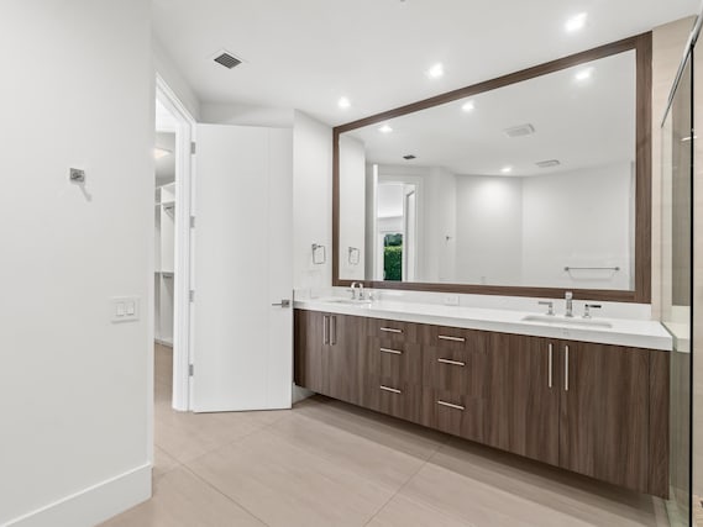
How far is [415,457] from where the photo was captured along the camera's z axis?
7.40 feet

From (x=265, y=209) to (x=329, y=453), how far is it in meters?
1.94

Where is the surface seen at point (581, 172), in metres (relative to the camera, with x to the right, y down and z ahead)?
(1.54, -0.61, 2.31)

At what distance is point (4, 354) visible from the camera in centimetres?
145

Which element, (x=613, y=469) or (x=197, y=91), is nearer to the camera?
(x=613, y=469)

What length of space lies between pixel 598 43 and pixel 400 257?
78.3 inches

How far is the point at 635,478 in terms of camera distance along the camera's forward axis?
5.34 feet

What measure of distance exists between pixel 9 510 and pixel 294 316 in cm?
198

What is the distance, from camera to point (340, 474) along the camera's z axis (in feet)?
6.78

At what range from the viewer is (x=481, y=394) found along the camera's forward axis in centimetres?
210

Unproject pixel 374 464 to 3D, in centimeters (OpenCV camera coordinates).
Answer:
(15, 125, 217)

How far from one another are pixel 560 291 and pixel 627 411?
858mm

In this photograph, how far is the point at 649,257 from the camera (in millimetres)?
2007

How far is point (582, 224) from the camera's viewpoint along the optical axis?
2305 mm

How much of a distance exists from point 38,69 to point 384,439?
2775 mm

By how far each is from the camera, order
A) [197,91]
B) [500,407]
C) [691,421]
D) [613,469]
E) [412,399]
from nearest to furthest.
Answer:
[691,421] → [613,469] → [500,407] → [412,399] → [197,91]

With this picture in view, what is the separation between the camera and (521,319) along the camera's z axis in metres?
2.14

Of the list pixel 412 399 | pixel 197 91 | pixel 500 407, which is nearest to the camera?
pixel 500 407

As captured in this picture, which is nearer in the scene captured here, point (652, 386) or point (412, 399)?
point (652, 386)

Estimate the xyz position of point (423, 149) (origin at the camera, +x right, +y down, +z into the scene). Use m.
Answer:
(0.63, -0.98, 3.03)

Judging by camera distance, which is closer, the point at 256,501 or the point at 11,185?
the point at 11,185

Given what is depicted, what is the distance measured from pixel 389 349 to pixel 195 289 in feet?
5.40

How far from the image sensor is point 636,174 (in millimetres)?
2058
